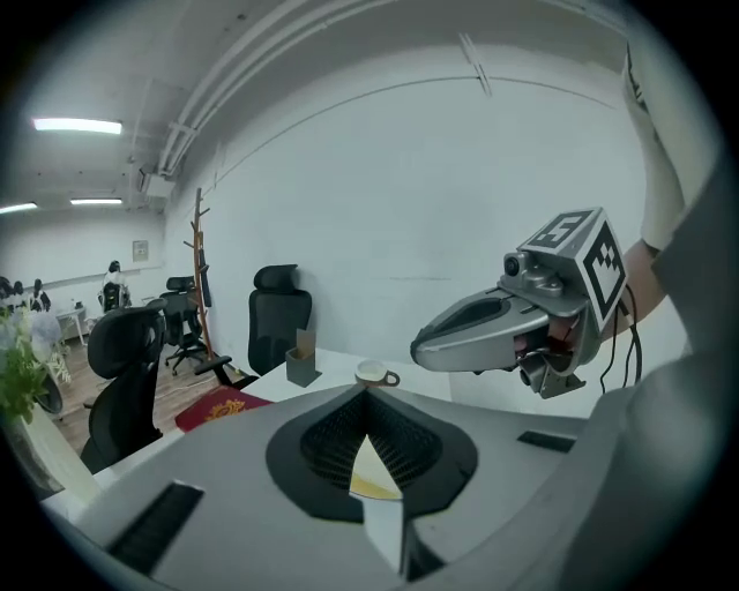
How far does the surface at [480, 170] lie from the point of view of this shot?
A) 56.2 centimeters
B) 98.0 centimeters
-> A
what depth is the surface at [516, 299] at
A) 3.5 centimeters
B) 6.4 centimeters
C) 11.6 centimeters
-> C
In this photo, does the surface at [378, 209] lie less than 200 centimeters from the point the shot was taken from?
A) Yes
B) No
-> A
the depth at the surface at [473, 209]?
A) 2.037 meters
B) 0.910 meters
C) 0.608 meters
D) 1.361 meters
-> C
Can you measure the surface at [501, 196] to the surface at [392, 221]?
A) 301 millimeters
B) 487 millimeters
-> B
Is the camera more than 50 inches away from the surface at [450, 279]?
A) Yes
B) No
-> B
